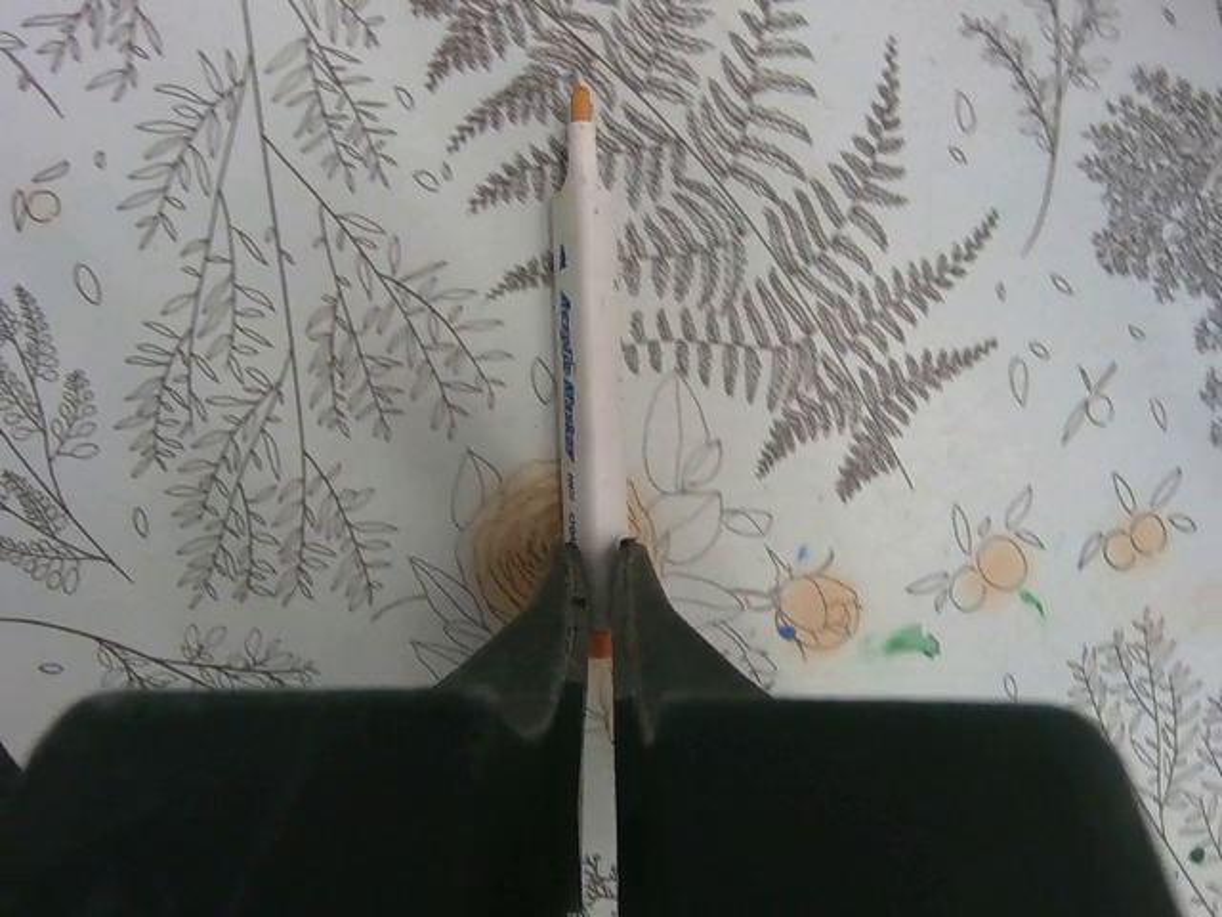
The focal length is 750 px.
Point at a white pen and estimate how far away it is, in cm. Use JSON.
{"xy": [587, 323], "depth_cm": 15.2}
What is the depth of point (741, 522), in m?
0.16
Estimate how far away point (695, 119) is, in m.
0.16
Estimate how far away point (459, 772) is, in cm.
3.6
